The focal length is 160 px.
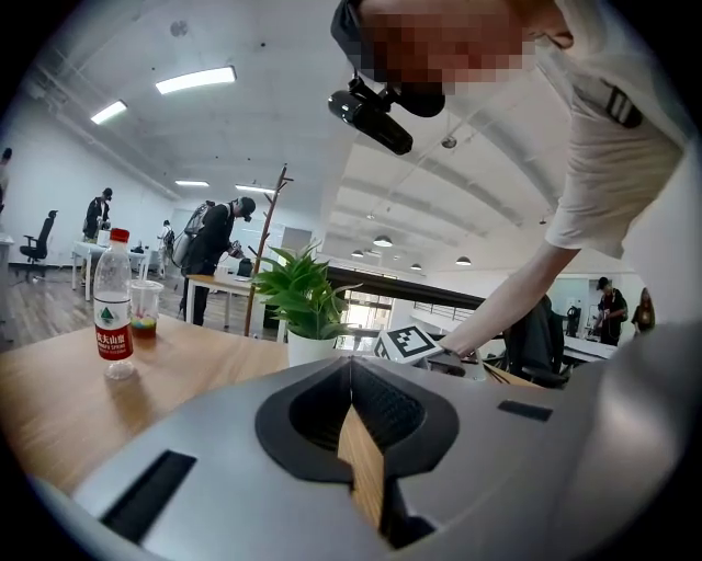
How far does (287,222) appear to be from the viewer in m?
5.202

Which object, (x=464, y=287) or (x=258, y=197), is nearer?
(x=258, y=197)

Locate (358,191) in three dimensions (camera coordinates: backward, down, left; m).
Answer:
(-4.396, -2.457, -0.221)

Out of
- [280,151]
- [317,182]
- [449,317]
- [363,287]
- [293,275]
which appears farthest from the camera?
[449,317]

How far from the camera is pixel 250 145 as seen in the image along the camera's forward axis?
302.3 centimetres

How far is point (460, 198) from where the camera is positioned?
3.868m

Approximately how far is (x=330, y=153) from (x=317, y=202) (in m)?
4.068

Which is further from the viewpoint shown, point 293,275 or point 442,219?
point 442,219

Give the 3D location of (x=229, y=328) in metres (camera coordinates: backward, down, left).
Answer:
(-2.211, 0.800, 1.892)

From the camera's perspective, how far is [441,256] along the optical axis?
22.951ft

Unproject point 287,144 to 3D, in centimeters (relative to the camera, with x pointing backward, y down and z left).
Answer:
(-303.3, -303.7, 141.6)

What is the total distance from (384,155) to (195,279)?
386.5cm

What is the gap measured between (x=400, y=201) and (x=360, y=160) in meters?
1.822

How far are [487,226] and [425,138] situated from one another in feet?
14.135

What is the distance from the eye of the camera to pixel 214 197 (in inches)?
175.93

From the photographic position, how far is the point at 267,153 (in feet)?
11.074

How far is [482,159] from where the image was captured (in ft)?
7.735

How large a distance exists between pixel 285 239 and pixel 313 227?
3.296 ft

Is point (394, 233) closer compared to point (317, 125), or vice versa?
point (317, 125)

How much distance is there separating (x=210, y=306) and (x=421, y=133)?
17.472 feet

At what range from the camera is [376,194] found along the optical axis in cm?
447.4

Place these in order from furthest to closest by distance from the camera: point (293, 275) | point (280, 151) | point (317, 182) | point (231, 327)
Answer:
1. point (317, 182)
2. point (280, 151)
3. point (231, 327)
4. point (293, 275)

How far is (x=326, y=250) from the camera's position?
723.3 cm
